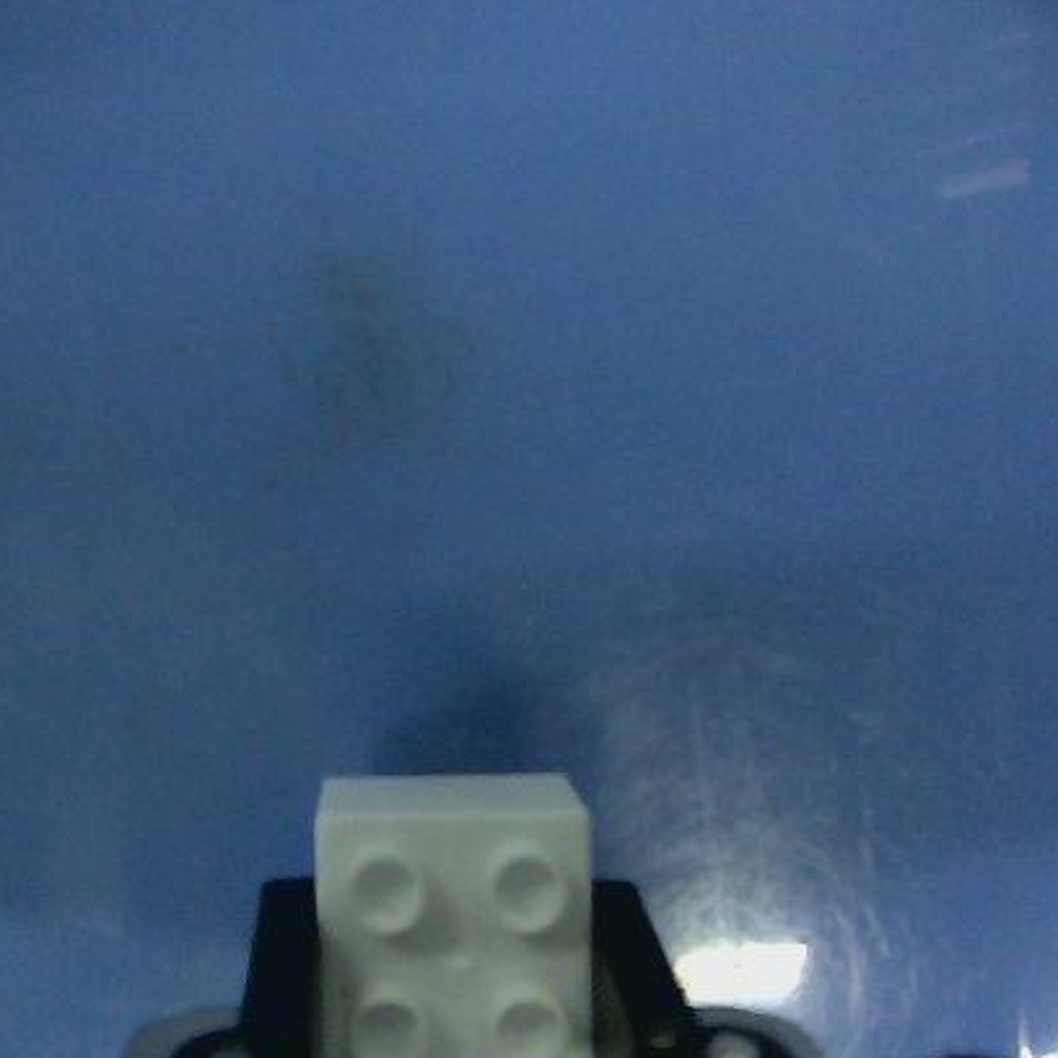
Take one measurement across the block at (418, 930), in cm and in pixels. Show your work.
Actual size: about 3.1 cm
Edge pixels: (322, 930), (587, 930)
Apparent size = 587 - 322 = 265 px
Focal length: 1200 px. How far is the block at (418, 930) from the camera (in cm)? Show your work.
Depth = focal length * actual size / apparent size = 1200 * 3.1 / 265 = 14.0 cm
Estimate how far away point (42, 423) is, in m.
0.166
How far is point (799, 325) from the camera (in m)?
0.173
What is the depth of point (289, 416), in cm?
16.8
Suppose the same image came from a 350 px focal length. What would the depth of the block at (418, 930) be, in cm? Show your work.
Depth = focal length * actual size / apparent size = 350 * 3.1 / 265 = 4.1 cm
